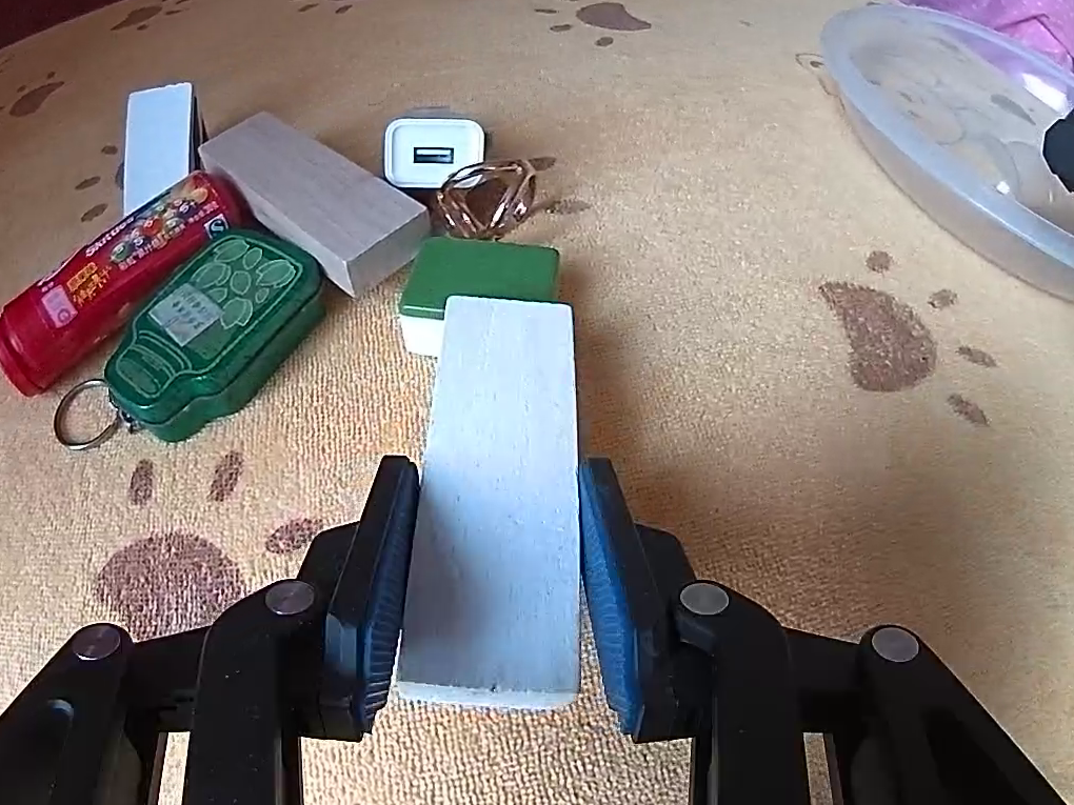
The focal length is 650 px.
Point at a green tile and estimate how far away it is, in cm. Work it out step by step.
Pixel: (480, 272)
Endpoints: (398, 313), (542, 246)
Span in the image = sqrt((542 - 398)**2 + (313 - 246)**2) = 159 px
Physical span ~ 4.4 cm
Depth = focal length * physical span / span in the image = 650 * 4.4 / 159 = 18.0 cm
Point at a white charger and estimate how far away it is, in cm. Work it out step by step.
Pixel: (433, 151)
Endpoints: (381, 154), (484, 156)
Span in the image = sqrt((484 - 381)**2 + (156 - 154)**2) = 103 px
Physical span ~ 3.1 cm
Depth = focal length * physical span / span in the image = 650 * 3.1 / 103 = 19.6 cm
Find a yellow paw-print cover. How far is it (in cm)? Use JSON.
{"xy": [701, 98], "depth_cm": 26.6}
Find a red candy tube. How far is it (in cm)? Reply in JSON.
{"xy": [112, 277], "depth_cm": 16.6}
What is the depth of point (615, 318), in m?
0.183
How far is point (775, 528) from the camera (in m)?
0.136
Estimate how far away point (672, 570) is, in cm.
8.6
